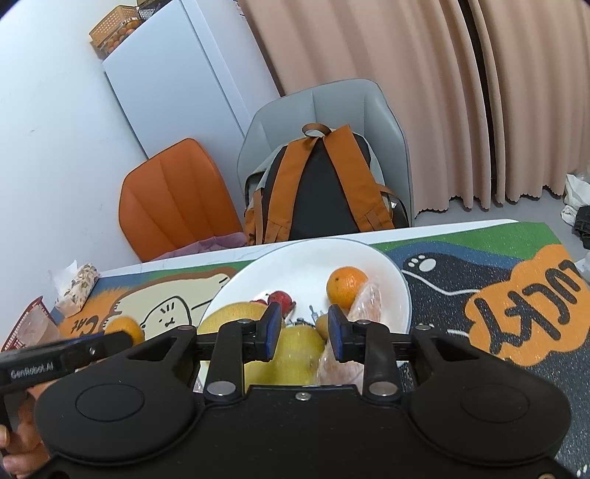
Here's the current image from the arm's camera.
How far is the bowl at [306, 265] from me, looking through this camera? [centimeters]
Depth: 30.9cm.
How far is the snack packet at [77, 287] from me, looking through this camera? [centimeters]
Depth: 50.6cm.
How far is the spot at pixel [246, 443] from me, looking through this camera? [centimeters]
Depth: 4.1cm.
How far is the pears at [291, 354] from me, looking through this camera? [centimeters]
Depth: 18.3cm.
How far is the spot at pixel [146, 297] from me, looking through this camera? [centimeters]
Depth: 43.0cm.
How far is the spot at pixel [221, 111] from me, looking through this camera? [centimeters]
Depth: 88.6cm.
